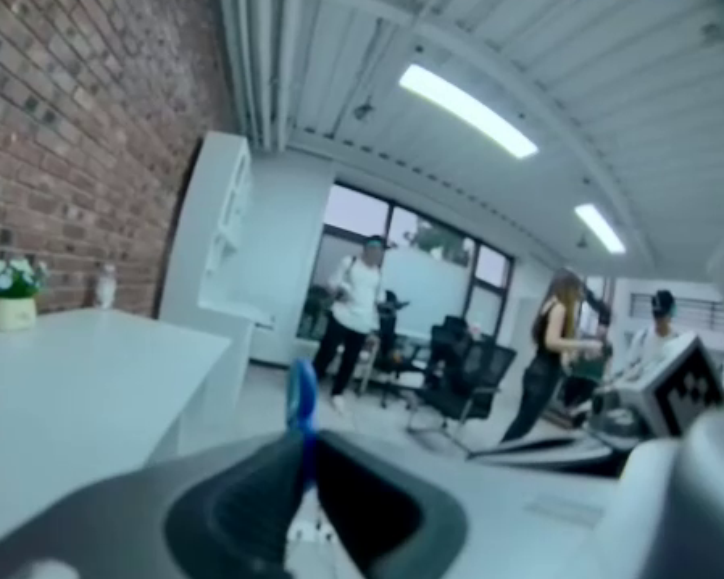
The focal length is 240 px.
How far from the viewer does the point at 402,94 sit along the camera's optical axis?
193.2 cm

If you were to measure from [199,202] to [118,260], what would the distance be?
638 mm

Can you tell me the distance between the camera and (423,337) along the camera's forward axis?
3.527 m

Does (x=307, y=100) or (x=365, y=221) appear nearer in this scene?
(x=307, y=100)

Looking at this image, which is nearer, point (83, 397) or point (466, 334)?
point (83, 397)

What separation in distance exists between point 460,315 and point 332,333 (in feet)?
8.455

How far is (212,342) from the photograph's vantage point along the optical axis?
2.365ft

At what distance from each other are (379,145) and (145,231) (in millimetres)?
2680

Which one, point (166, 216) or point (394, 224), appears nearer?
point (166, 216)

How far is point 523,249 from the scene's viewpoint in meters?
4.051

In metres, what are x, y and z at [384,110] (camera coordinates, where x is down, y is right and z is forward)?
(-1.748, 0.289, 2.172)

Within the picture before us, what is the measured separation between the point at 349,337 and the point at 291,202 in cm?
163.6

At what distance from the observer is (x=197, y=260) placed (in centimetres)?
122.8

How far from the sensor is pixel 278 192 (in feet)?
8.297

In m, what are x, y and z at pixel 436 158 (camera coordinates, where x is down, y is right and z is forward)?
(-1.563, 0.932, 2.828)

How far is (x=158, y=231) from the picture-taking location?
3.436 feet

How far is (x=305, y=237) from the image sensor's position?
8.725 ft

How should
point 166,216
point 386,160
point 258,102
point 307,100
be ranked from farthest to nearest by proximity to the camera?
point 386,160 → point 307,100 → point 258,102 → point 166,216

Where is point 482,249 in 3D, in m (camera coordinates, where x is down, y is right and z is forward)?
(-0.684, 2.034, 4.058)

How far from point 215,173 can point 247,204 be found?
2.786 feet

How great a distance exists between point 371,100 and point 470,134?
1.022 metres

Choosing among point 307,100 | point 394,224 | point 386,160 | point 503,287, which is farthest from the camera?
point 503,287

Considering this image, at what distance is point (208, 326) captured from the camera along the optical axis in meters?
1.252
